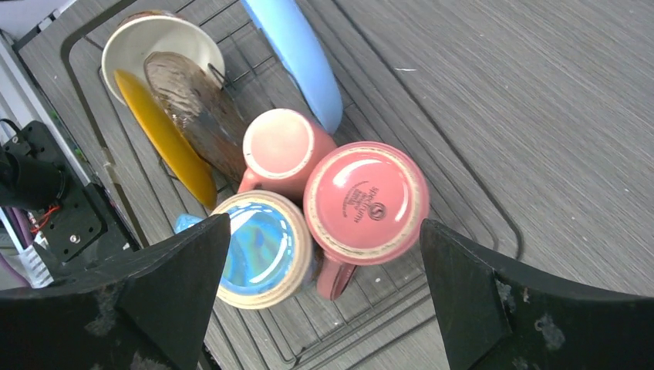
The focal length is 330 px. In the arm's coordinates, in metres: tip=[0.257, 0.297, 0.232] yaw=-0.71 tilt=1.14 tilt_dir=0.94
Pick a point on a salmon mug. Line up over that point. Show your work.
Salmon mug: pixel (366, 193)
Spot straight below the gripper: (343, 239)
Offset right in the picture ~ 0.016 m
Offset up in the picture ~ 0.032 m
Picture right, in the arm's axes = (cos(yaw), sin(yaw)) = (cos(-0.71), sin(-0.71)) = (0.758, -0.652)
Picture up, in the arm's axes = (-sin(yaw), cos(yaw)) = (0.652, 0.758)
Move = offset right * picture right + offset up * picture up = 0.016 * (0.758, -0.652) + 0.032 * (0.652, 0.758) = (0.033, 0.014) m
Goal = tip + move = (0.257, 0.297) + (0.033, 0.014) = (0.290, 0.311) m
Length of the move = sqrt(0.033**2 + 0.014**2) = 0.036 m
Lined up to begin with (within 0.02 m)? 0.036 >= 0.02, so no
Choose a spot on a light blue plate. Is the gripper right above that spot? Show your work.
Light blue plate: pixel (318, 90)
Spot straight below the gripper: (343, 239)
Offset right in the picture ~ -0.017 m
Offset up in the picture ~ 0.107 m
Picture right, in the arm's axes = (cos(yaw), sin(yaw)) = (cos(-0.71), sin(-0.71)) = (0.758, -0.652)
Picture up, in the arm's axes = (-sin(yaw), cos(yaw)) = (0.652, 0.758)
Move = offset right * picture right + offset up * picture up = -0.017 * (0.758, -0.652) + 0.107 * (0.652, 0.758) = (0.057, 0.092) m
Goal = tip + move = (0.257, 0.297) + (0.057, 0.092) = (0.314, 0.389) m
Length of the move = sqrt(0.057**2 + 0.092**2) = 0.108 m
Lined up (within 0.02 m)? 0.108 >= 0.02, so no
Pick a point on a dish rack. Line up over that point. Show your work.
Dish rack: pixel (298, 334)
Spot straight below the gripper: (343, 239)
Offset right in the picture ~ -0.065 m
Offset up in the picture ~ -0.087 m
Picture right, in the arm's axes = (cos(yaw), sin(yaw)) = (cos(-0.71), sin(-0.71)) = (0.758, -0.652)
Picture up, in the arm's axes = (-sin(yaw), cos(yaw)) = (0.652, 0.758)
Move = offset right * picture right + offset up * picture up = -0.065 * (0.758, -0.652) + (-0.087) * (0.652, 0.758) = (-0.106, -0.024) m
Goal = tip + move = (0.257, 0.297) + (-0.106, -0.024) = (0.151, 0.273) m
Length of the move = sqrt((-0.106)**2 + (-0.024)**2) = 0.109 m
Lined up to begin with (within 0.02 m)? 0.109 >= 0.02, so no
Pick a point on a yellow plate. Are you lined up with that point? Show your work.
Yellow plate: pixel (189, 167)
Spot straight below the gripper: (343, 239)
Offset right in the picture ~ -0.131 m
Offset up in the picture ~ 0.062 m
Picture right, in the arm's axes = (cos(yaw), sin(yaw)) = (cos(-0.71), sin(-0.71)) = (0.758, -0.652)
Picture up, in the arm's axes = (-sin(yaw), cos(yaw)) = (0.652, 0.758)
Move = offset right * picture right + offset up * picture up = -0.131 * (0.758, -0.652) + 0.062 * (0.652, 0.758) = (-0.059, 0.132) m
Goal = tip + move = (0.257, 0.297) + (-0.059, 0.132) = (0.198, 0.429) m
Length of the move = sqrt((-0.059)**2 + 0.132**2) = 0.145 m
Lined up (within 0.02 m)? 0.145 >= 0.02, so no
